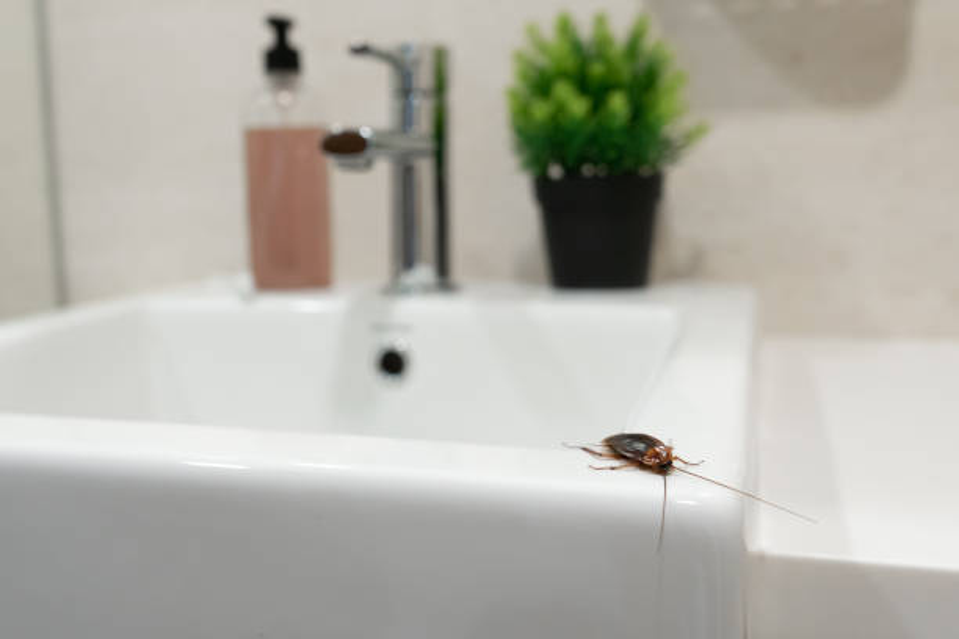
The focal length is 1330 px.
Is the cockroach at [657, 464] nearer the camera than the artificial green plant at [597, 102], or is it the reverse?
The cockroach.
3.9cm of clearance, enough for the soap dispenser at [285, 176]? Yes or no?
No.
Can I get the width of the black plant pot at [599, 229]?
9.2cm.
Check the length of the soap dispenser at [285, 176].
18.8cm.
